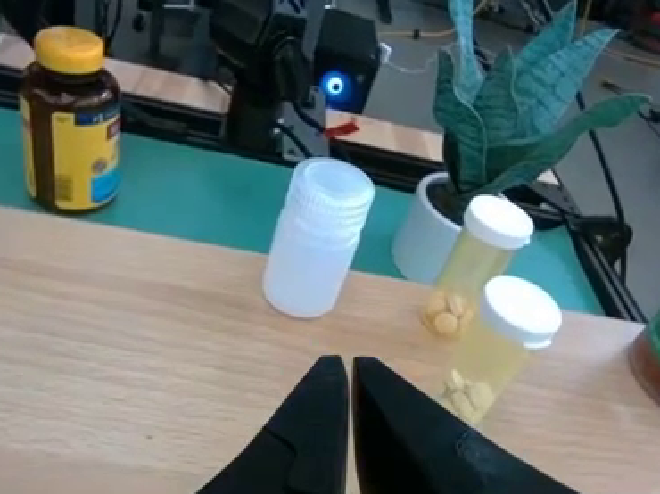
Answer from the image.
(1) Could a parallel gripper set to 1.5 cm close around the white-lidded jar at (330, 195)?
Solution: no
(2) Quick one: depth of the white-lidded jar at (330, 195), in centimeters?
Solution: 21.1 cm
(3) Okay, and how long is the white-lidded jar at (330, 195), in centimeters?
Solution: 6.6 cm
